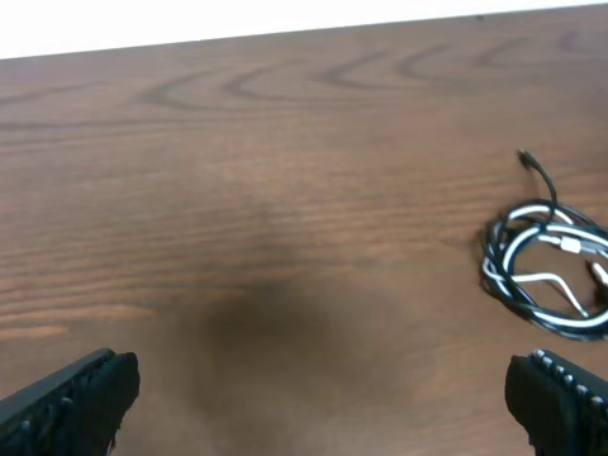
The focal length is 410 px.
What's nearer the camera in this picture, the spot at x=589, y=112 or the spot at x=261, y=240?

The spot at x=261, y=240.

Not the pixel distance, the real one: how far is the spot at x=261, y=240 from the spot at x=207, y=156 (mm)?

About 112 millimetres.

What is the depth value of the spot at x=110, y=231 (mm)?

About 357 millimetres.

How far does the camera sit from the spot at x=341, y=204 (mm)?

About 376 millimetres.

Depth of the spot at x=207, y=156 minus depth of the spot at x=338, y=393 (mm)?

About 123 millimetres.

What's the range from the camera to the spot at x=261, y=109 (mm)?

About 446 millimetres.

